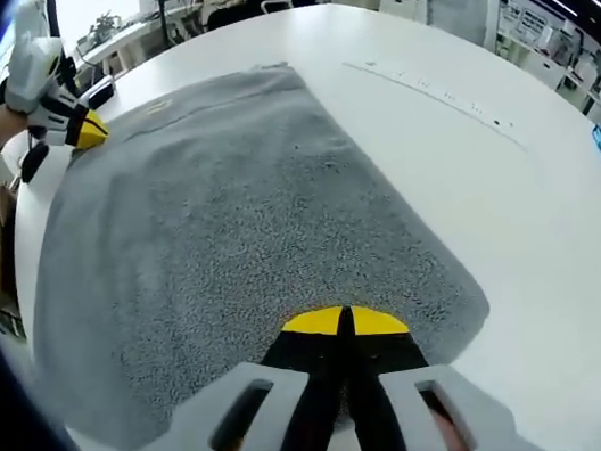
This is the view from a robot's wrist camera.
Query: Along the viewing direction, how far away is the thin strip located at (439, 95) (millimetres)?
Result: ~242 mm.
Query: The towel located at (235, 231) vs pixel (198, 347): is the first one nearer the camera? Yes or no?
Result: No.
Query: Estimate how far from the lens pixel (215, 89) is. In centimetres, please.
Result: ~25.1 cm.
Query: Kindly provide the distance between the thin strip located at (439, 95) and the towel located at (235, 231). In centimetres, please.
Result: ~29.5 cm.
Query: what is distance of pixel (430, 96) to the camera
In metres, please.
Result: ~0.240 m.
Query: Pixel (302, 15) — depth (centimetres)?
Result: ~50.5 cm.
